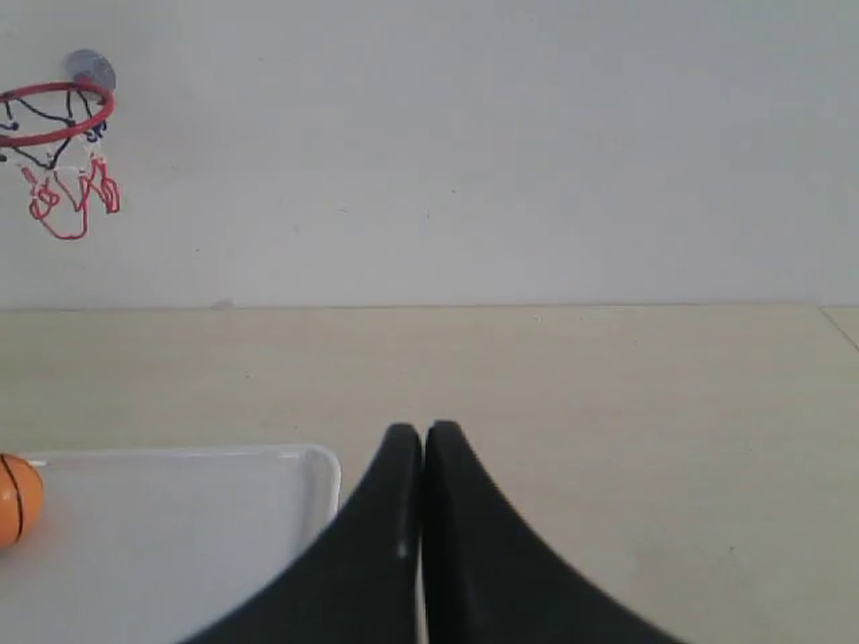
forward distance from the fingertips along the gripper's pointing direction to the orange ball (cm) = 25.0
the white tray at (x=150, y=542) approach-axis distance ahead of gripper (cm) = 24.5
the white tray offset from gripper (L/R) (cm) = left 17.3
lateral correction for the orange ball = left
